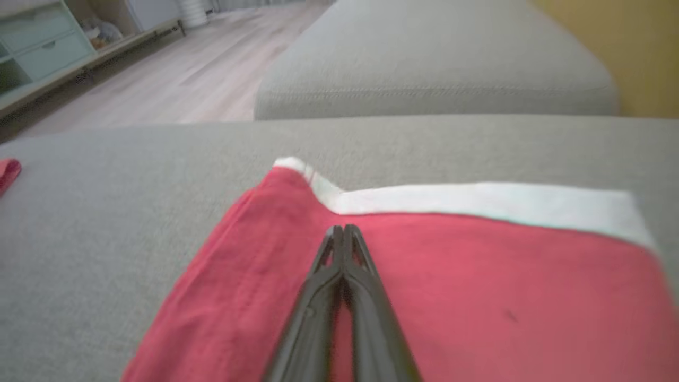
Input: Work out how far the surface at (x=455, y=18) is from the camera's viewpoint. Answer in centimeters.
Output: 44.8 centimeters
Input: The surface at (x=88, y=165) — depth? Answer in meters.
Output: 0.233 meters
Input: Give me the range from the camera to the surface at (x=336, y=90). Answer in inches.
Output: 15.3 inches
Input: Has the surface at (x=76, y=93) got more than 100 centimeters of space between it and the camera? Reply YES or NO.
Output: YES
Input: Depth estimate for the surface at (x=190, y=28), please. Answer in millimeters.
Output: 2506 millimeters
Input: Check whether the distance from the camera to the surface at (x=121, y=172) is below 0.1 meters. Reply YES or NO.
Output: NO
